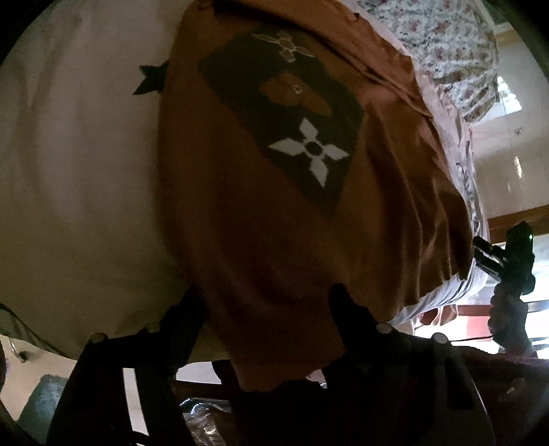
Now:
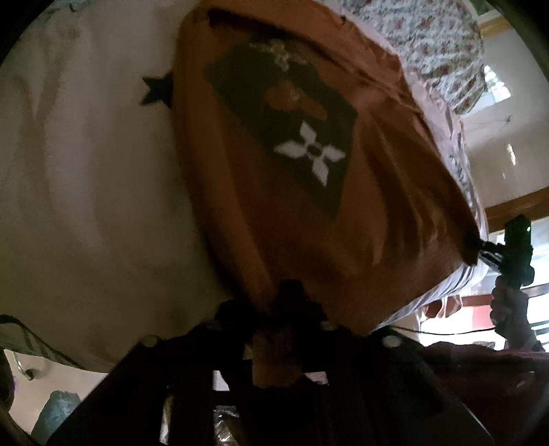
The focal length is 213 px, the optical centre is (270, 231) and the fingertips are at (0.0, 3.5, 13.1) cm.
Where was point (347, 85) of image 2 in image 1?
[355, 82]
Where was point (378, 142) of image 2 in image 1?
[384, 143]
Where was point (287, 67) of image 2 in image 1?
[293, 60]
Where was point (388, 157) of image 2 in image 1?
[393, 159]
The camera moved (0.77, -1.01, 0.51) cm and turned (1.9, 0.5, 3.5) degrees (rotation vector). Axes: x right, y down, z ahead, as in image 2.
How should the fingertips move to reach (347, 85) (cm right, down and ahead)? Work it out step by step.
In image 1: (355, 82)
Lens distortion: too large to triangulate
Depth ≈ 21.6 cm
Right of the camera ≈ 10.0 cm
Down from the camera ≈ -19.0 cm
Offset = (right, down, depth) - fingertips = (10.0, -19.0, 21.6) - (0.0, 3.5, 13.1) = (10.0, -22.5, 8.5) cm
Would closing now pinch that exact spot? no
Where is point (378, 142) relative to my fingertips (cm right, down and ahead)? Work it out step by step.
In image 1: (384, 143)
Lens distortion: too large to triangulate
Depth ≈ 19.8 cm
Right of the camera ≈ 11.8 cm
Down from the camera ≈ -9.8 cm
Offset = (right, down, depth) - fingertips = (11.8, -9.8, 19.8) - (0.0, 3.5, 13.1) = (11.8, -13.3, 6.7) cm
Would closing now pinch that exact spot? no
